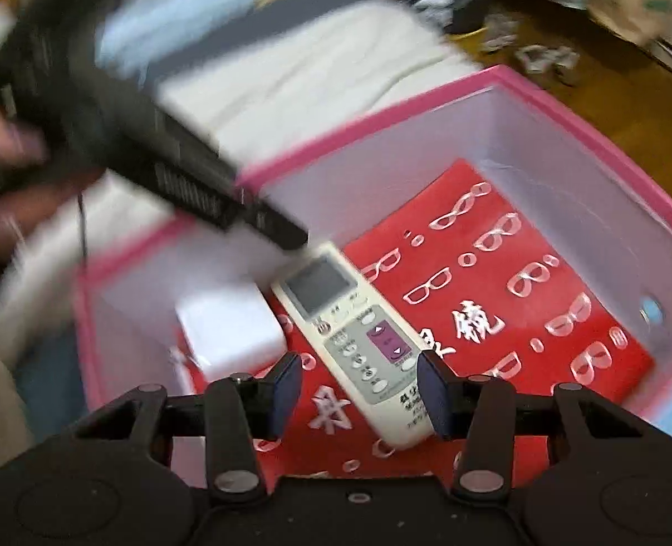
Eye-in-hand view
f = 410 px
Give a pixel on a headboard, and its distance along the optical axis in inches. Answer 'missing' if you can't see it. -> missing
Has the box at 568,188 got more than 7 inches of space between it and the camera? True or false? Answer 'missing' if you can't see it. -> True.
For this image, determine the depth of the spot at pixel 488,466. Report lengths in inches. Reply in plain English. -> Approximately 2.3 inches.
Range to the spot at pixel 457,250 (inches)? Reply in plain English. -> 11.3 inches or so.
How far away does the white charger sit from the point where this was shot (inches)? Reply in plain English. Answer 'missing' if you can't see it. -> About 10.5 inches.
